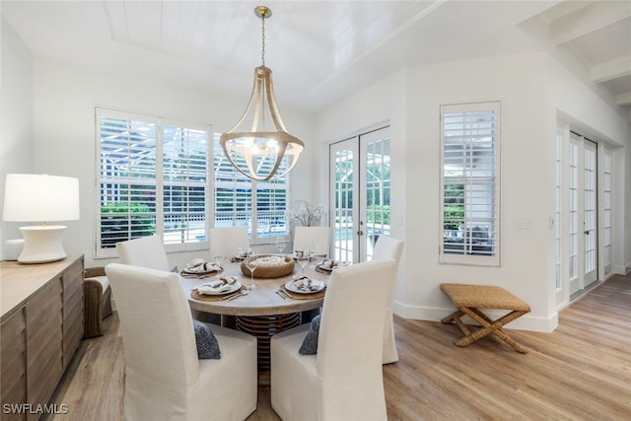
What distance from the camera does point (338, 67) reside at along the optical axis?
3.12m

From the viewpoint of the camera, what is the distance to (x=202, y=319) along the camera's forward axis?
2252 mm

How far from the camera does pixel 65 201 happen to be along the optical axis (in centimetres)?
208

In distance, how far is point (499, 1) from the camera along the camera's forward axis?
203 cm

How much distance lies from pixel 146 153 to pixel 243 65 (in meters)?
1.63

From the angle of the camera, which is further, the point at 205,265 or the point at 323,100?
the point at 323,100

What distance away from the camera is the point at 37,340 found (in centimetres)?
152

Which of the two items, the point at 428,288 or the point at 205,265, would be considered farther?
the point at 428,288

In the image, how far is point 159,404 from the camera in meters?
1.36

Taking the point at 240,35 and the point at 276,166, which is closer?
the point at 276,166

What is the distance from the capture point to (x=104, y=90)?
3158 millimetres

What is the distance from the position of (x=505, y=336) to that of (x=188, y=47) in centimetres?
404

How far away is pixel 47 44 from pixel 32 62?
0.36 meters

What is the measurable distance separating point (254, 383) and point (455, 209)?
2.53 meters

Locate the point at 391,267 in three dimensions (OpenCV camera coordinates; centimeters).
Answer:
(41, 31, 143)

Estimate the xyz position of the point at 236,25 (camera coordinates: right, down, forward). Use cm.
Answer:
(-69, -161, 234)

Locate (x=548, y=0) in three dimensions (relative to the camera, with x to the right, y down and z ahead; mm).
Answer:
(1742, -1569, 2008)

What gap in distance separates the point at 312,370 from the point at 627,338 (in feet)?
10.7

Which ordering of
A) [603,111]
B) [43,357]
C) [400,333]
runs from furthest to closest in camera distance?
[603,111] → [400,333] → [43,357]

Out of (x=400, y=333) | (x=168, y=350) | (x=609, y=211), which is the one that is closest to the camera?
(x=168, y=350)

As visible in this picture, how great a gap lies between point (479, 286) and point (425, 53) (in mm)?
2436

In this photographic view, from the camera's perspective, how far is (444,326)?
2816 mm

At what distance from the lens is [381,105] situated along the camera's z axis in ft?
11.1
